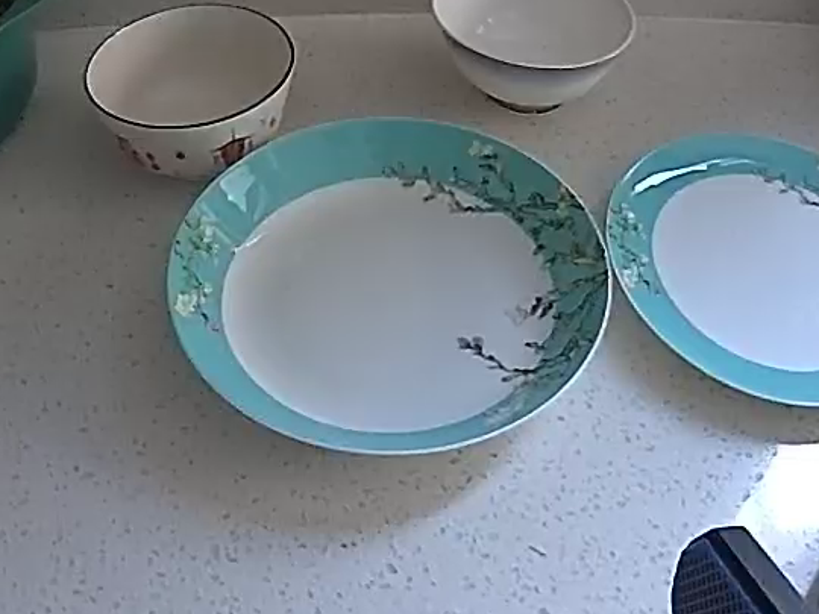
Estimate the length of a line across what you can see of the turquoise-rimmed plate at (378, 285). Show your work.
True size ~ 19.6 cm
Edges: (167, 286), (608, 286)
Size in pixels = 608 - 167 = 441 px
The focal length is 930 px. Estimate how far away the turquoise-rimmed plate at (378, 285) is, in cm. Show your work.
Depth = focal length * true size / size in pixels = 930 * 19.6 / 441 = 41.3 cm
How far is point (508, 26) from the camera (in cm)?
52.2
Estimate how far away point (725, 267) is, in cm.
43.0
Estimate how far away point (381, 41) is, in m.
0.568
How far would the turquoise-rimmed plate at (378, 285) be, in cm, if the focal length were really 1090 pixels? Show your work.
Depth = focal length * true size / size in pixels = 1090 * 19.6 / 441 = 48.4 cm
